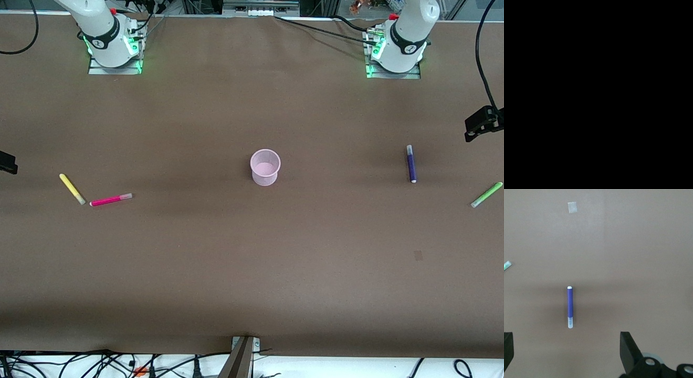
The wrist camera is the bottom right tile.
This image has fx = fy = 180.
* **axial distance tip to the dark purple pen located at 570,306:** 384 millimetres
